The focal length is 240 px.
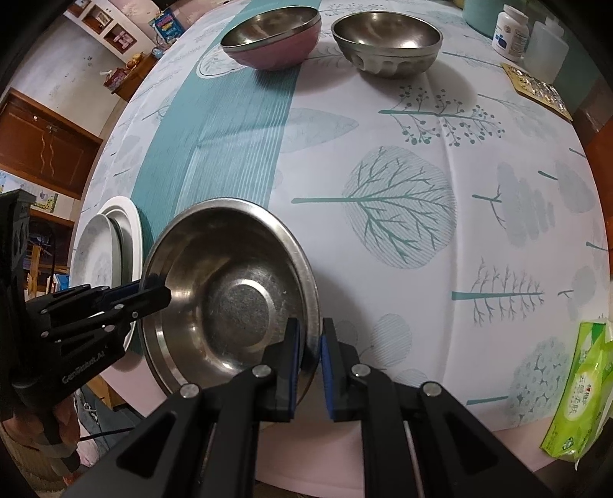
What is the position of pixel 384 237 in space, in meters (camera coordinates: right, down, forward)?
(0.054, -0.018, 0.158)

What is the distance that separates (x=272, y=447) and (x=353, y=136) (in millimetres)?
274

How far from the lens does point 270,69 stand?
0.202m

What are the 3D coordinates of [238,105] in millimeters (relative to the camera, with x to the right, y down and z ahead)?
(-81, -185, 219)

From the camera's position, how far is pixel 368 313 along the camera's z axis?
153 mm

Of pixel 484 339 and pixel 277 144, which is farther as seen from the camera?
pixel 277 144

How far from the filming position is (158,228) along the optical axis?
219 mm

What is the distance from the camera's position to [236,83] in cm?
23.0

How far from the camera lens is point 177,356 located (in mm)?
155

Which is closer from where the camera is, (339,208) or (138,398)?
(339,208)

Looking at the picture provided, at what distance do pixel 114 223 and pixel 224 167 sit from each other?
161 mm

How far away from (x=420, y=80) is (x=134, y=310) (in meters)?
0.325

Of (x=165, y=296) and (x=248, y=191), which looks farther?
(x=248, y=191)

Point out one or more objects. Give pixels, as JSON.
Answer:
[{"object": "green tissue pack", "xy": [578, 387]}, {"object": "pill bottle", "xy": [512, 32]}]

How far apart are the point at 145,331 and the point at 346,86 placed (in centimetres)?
28.9

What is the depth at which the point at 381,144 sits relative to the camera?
0.551 feet

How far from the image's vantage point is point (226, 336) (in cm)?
16.9

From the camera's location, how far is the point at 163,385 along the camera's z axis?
131 millimetres
